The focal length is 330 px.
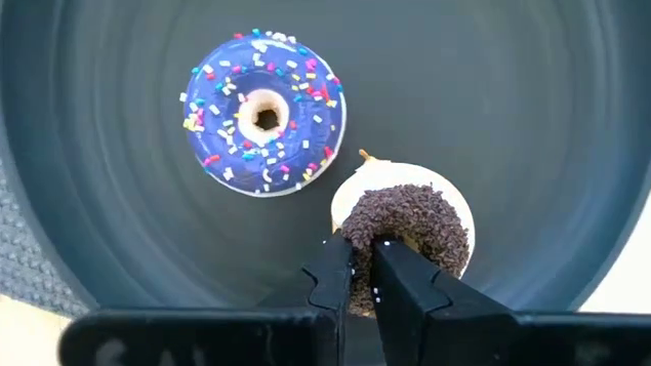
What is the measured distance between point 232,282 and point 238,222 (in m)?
0.020

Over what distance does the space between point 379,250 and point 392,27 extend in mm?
79

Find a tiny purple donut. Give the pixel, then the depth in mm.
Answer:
(266, 113), 105 mm

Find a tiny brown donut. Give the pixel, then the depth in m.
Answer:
[405, 234], 0.096 m

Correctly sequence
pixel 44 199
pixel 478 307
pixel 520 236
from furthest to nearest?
pixel 520 236, pixel 44 199, pixel 478 307

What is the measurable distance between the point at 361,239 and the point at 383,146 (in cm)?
3.9

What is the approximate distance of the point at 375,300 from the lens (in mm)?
98

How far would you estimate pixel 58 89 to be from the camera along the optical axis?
0.098m

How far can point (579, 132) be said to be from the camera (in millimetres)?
112

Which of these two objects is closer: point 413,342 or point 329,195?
point 413,342

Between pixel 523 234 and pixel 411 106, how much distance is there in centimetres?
5.9

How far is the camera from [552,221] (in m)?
0.111

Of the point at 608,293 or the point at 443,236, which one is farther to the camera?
the point at 608,293

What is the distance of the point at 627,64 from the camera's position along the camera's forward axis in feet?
0.344

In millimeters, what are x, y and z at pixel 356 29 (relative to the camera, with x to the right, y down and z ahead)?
(11, -54, 117)

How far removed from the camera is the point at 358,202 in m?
0.097

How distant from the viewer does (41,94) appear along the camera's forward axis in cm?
9.6

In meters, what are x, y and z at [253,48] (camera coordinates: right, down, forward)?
(-0.020, -0.038, 0.094)

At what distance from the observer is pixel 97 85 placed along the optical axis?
0.344 ft
